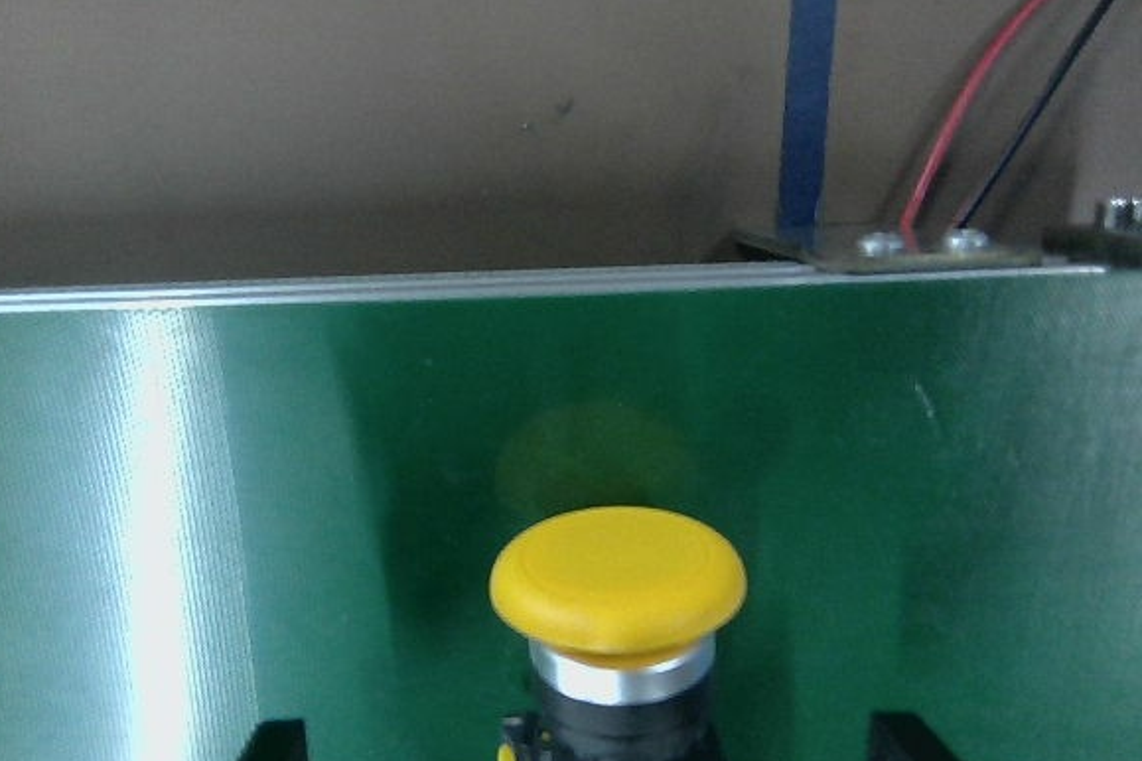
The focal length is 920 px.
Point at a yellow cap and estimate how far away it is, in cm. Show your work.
Pixel: (614, 584)
Edge pixels: (490, 586), (744, 586)
Size in pixels = 744 - 490 = 254 px
Physical size ≈ 3.9 cm
Distance = focal length · physical size / size in pixels = 920 · 3.9 / 254 = 14.1 cm
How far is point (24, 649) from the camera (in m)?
0.169
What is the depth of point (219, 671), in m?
0.170
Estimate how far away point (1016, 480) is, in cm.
16.2
